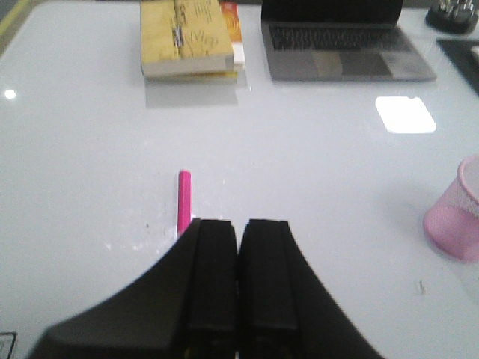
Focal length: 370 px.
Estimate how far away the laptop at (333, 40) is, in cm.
73.7
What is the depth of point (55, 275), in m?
0.392
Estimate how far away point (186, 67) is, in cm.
58.0
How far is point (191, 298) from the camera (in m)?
0.079
